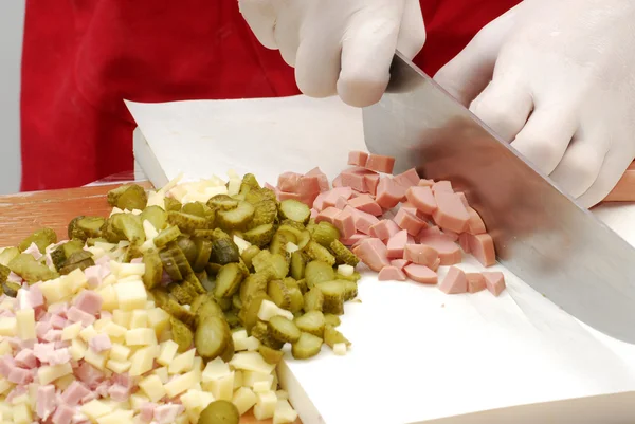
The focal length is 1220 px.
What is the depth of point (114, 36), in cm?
70.6
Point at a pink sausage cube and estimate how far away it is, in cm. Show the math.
Pixel: (450, 212)
Opposite edges: (437, 191), (461, 232)
Size in pixels = sqrt((461 - 437)^2 + (232 - 191)^2) = 48 px
Actual size: about 2.1 cm
Distance = focal length * actual size / size in pixels = 1220 * 2.1 / 48 = 53.4 cm
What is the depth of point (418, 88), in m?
0.561
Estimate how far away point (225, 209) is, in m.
0.517
